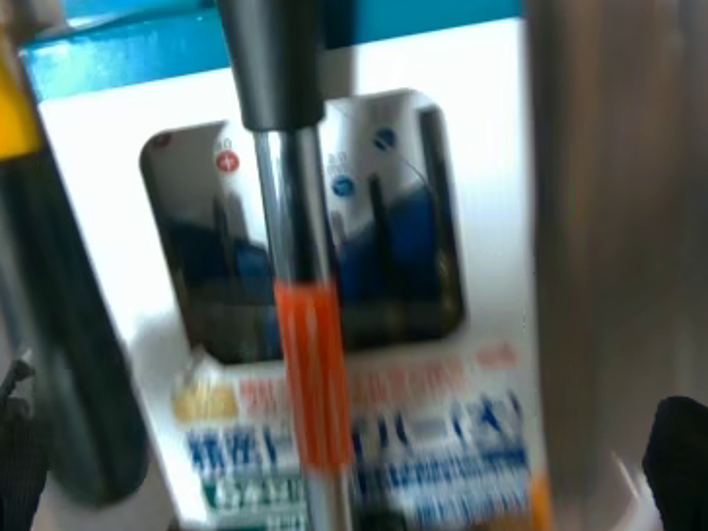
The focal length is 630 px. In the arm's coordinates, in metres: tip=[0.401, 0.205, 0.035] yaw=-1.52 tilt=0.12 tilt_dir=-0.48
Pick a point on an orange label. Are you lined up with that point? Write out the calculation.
Orange label: pixel (310, 318)
Going straight down, the gripper lands at: (336, 423)
Offset right in the picture ≈ -0.004 m
Offset up in the picture ≈ 0.019 m
Picture right, in the arm's axes = (cos(yaw), sin(yaw)) = (cos(-1.52), sin(-1.52)) = (0.051, -0.999)
Picture up, in the arm's axes = (-sin(yaw), cos(yaw)) = (0.999, 0.051)
Move = offset right × picture right + offset up × picture up = -0.004 × (0.051, -0.999) + 0.019 × (0.999, 0.051) = (0.019, 0.005) m
Target = tip + move = (0.401, 0.205) + (0.019, 0.005) = (0.420, 0.210) m
Distance to move = √(0.019² + 0.005²) = 0.01965 m
Lined up (within 0.02 m)? 0.01965 < 0.02, so yes
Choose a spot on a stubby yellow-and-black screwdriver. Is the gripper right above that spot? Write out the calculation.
Stubby yellow-and-black screwdriver: pixel (59, 321)
Going straight down, the gripper lands at: (336, 423)
Offset right in the picture ≈ -0.053 m
Offset up in the picture ≈ 0.006 m
Picture right, in the arm's axes = (cos(yaw), sin(yaw)) = (cos(-1.52), sin(-1.52)) = (0.051, -0.999)
Picture up, in the arm's axes = (-sin(yaw), cos(yaw)) = (0.999, 0.051)
Move = offset right × picture right + offset up × picture up = -0.053 × (0.051, -0.999) + 0.006 × (0.999, 0.051) = (0.003, 0.053) m
Target = tip + move = (0.401, 0.205) + (0.003, 0.053) = (0.404, 0.258) m
Distance to move = √(0.003² + 0.053²) = 0.053 m
Lined up (within 0.02 m)? 0.053 ≥ 0.02, so no
